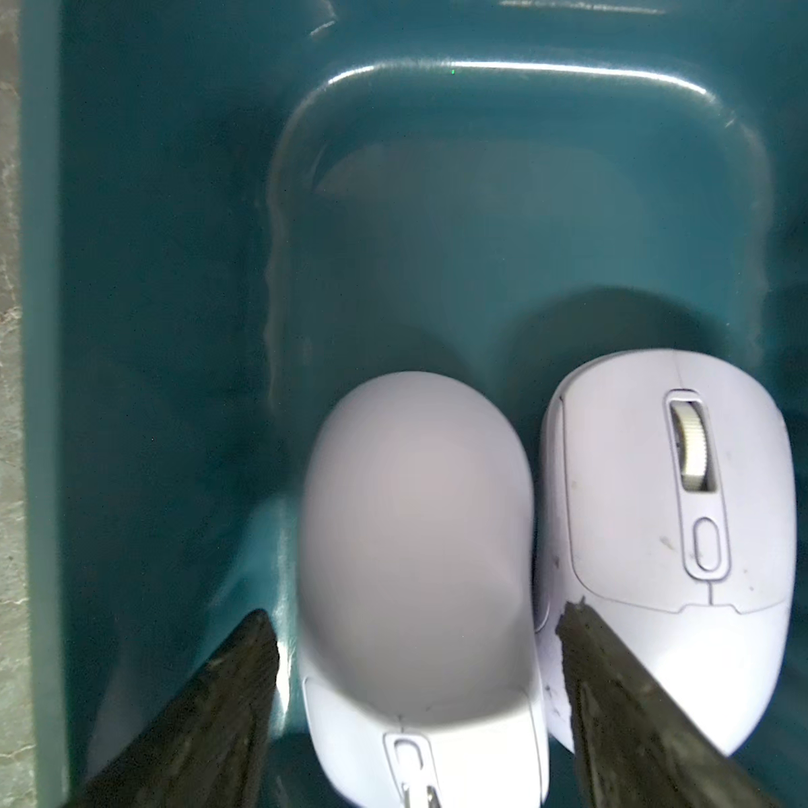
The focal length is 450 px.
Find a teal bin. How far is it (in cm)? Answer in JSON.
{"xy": [167, 281], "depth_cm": 8.8}
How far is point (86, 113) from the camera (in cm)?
6.8
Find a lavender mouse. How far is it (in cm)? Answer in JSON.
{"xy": [415, 531], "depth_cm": 9.7}
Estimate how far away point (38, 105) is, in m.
0.063
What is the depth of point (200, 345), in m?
0.100
